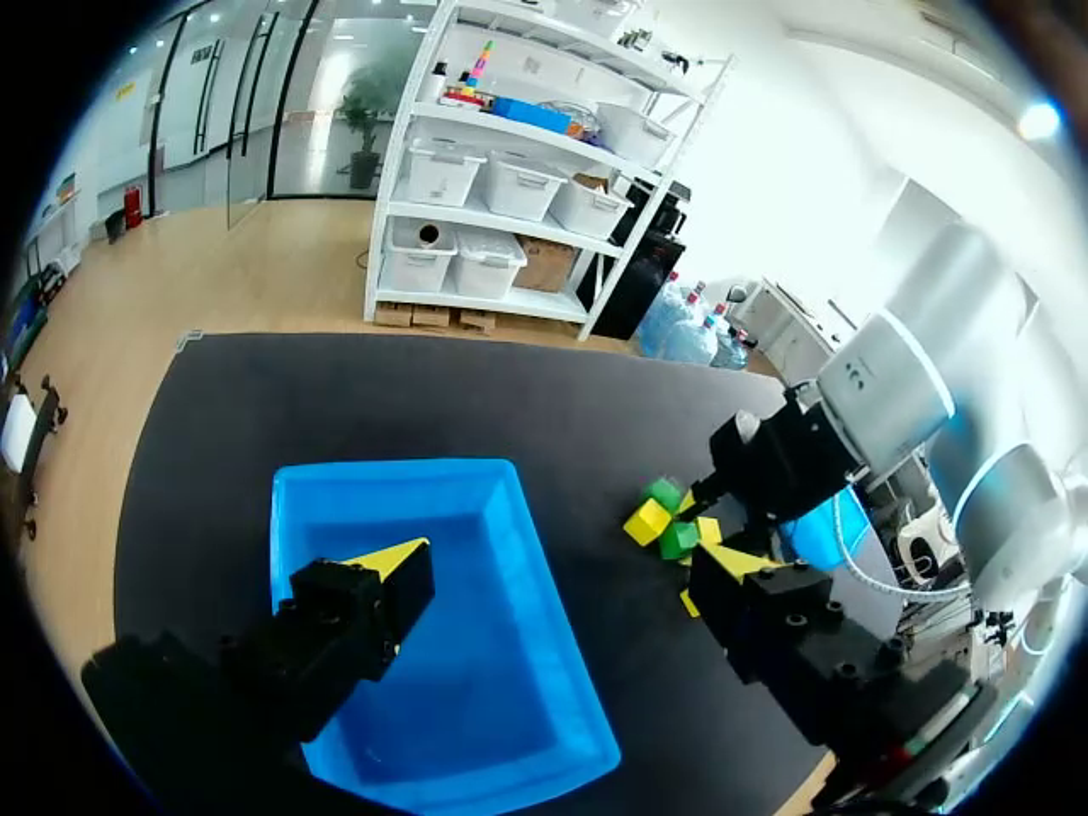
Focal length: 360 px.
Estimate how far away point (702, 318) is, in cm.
179.2
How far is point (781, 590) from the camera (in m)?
0.06
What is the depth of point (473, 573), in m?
0.25
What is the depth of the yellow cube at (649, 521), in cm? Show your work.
True size ≈ 4.3 cm
Opposite edges: (633, 538), (664, 506)
Size in the image = sqrt((664 - 633)^2 + (538 - 506)^2) = 45 px
Distance from the camera = focal length * true size / size in the image = 360 * 4.3 / 45 = 34.4 cm
